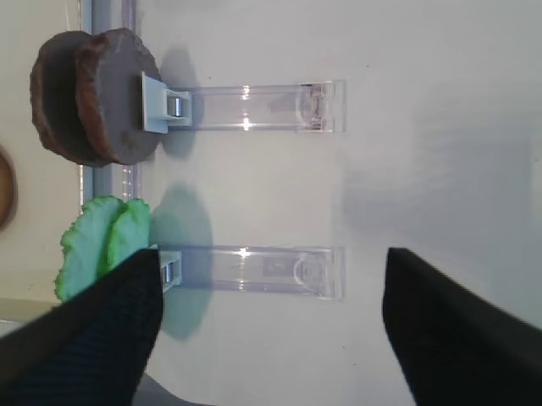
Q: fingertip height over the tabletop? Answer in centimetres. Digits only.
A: 19.2
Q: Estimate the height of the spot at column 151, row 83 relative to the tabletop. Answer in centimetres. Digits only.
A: 3.6
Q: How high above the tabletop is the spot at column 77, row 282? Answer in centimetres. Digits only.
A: 11.8
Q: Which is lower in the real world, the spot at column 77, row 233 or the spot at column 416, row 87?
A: spot at column 416, row 87
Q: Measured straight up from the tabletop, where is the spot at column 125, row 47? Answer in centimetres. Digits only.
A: 6.0
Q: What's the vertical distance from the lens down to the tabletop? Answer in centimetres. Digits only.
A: 31.1
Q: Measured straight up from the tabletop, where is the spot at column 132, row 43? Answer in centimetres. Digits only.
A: 5.1
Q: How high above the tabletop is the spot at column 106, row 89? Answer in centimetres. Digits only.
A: 8.3
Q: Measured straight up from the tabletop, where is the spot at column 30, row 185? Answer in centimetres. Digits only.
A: 0.0
